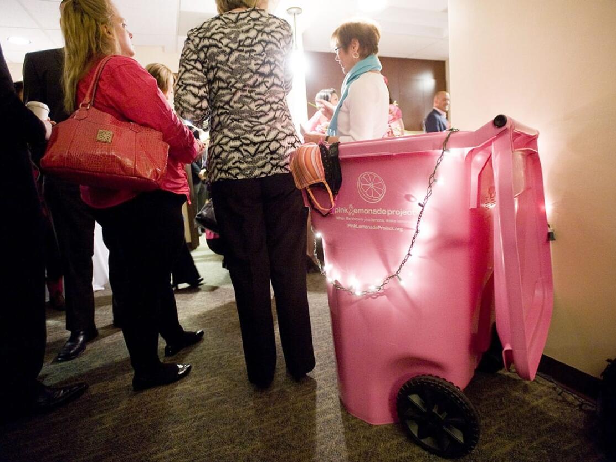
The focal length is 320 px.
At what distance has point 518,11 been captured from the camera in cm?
112

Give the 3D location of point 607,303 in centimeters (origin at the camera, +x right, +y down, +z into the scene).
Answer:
(94, 23, 99)

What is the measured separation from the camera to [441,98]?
429cm

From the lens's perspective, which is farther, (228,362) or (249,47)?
(228,362)

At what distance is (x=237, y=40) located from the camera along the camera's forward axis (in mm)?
992

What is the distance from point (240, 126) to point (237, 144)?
0.06 m

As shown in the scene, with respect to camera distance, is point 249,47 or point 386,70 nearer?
point 249,47

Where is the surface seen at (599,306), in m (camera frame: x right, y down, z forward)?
(0.93, 0.24, 1.01)

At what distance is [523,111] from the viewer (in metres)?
1.14

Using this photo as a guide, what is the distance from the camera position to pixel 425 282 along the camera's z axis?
0.82 metres

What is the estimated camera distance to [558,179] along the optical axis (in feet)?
3.48

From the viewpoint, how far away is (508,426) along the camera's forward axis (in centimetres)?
93

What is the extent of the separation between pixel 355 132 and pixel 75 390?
4.95ft

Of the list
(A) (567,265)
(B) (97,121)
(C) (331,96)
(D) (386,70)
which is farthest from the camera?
(D) (386,70)

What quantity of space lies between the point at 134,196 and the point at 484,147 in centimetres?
102

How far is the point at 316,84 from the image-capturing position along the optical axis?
16.7 ft

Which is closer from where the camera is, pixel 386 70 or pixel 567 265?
pixel 567 265

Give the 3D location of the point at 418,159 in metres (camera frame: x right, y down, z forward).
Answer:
(0.27, -0.18, 0.79)

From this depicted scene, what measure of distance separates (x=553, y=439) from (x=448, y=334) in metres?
0.46

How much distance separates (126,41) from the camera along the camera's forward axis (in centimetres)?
108

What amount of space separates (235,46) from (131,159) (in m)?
0.47

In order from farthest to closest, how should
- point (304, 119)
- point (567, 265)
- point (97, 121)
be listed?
point (304, 119)
point (567, 265)
point (97, 121)

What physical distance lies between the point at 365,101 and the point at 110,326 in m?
1.91
